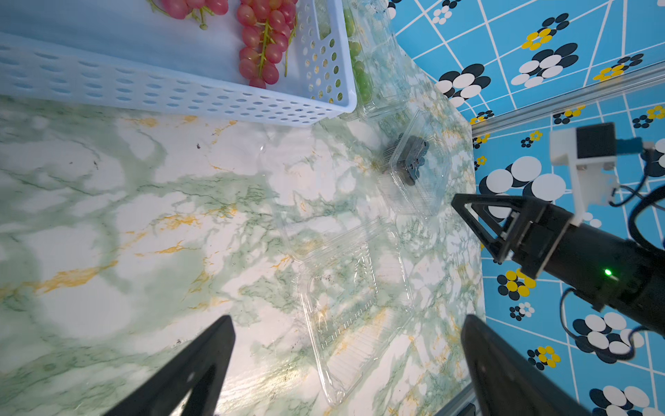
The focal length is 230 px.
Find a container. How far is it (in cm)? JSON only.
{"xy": [416, 156], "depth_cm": 42.3}
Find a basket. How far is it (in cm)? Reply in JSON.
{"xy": [86, 62], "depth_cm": 12.2}
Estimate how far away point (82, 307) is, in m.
0.16
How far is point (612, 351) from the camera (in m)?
0.56
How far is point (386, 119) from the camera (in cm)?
45.8
